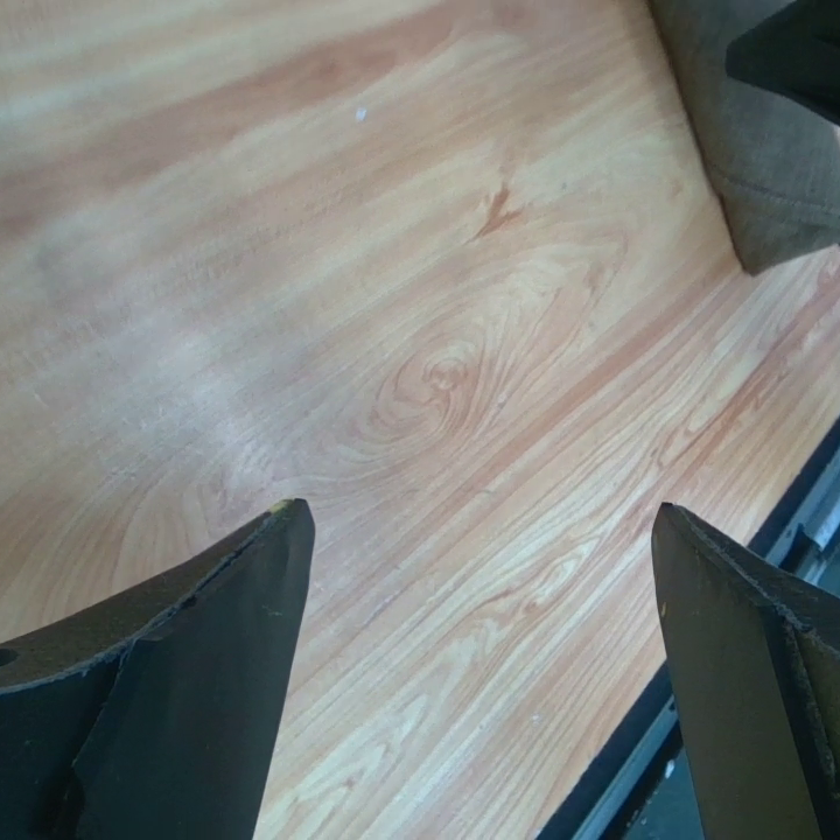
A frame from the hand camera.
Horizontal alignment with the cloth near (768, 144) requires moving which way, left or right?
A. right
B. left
A. right
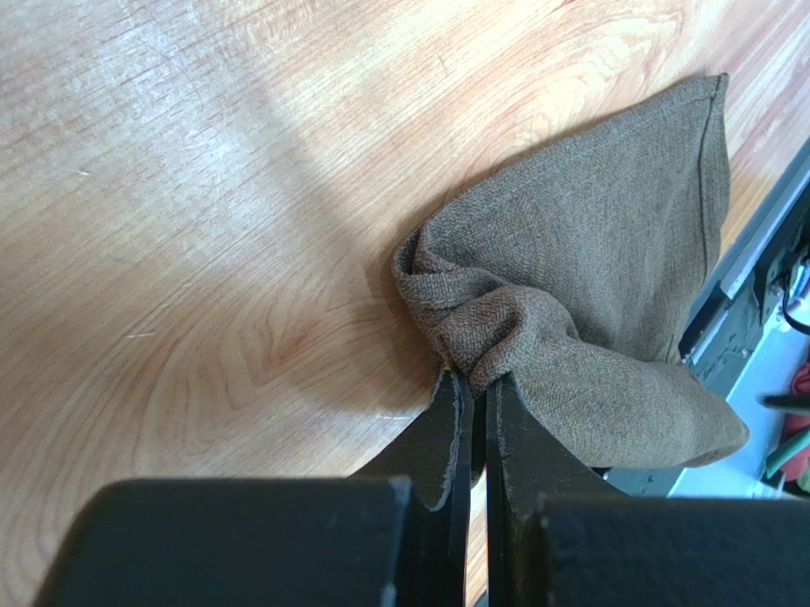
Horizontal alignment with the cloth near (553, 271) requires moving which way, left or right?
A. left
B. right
B. right
